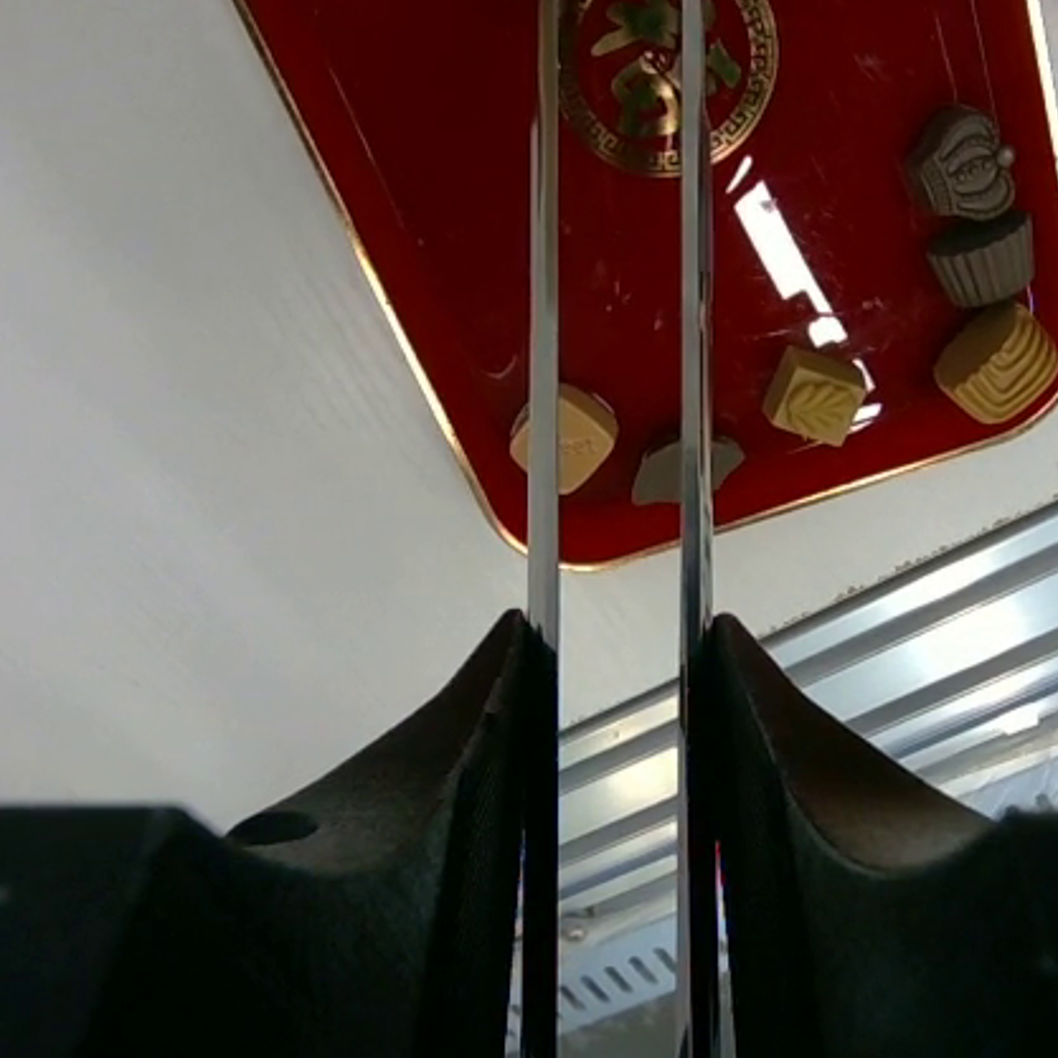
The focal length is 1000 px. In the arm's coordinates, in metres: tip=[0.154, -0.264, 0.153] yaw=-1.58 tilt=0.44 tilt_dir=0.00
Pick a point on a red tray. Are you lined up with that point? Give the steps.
Red tray: pixel (861, 19)
Spot straight below the gripper: (624, 374)
Gap right in the picture: about 0.056 m
Gap up in the picture: about 0.090 m
Picture right, in the arm's axes = (cos(yaw), sin(yaw)) = (cos(-1.58), sin(-1.58)) = (-0.009, -1.000)
Picture up, in the arm's axes = (-sin(yaw), cos(yaw)) = (1.000, -0.009)
Move = gap right * picture right + gap up * picture up = 0.056 * (-0.009, -1.000) + 0.090 * (1.000, -0.009) = (0.089, -0.057) m
Target = tip + move = (0.154, -0.264) + (0.089, -0.057) = (0.243, -0.321) m
Length of the move = sqrt(0.089^2 + (-0.057)^2) = 0.106 m
Lined up (within 0.02 m)? 0.106 >= 0.02, so no
